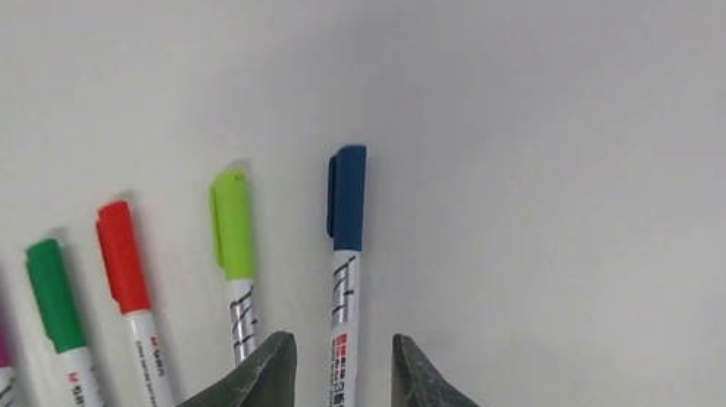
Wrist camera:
If I put my fingers on the right side of the lime green cap seen at (232, 241), from the camera's view, are they between the lime green cap seen at (232, 241) and the blue cap seen at (347, 165)?
a: yes
b: no
a
Shifting the blue cap seen at (347, 165) which way, left or right in the camera view, would widen the horizontal gap between it and the lime green cap seen at (232, 241)?
a: right
b: left
a
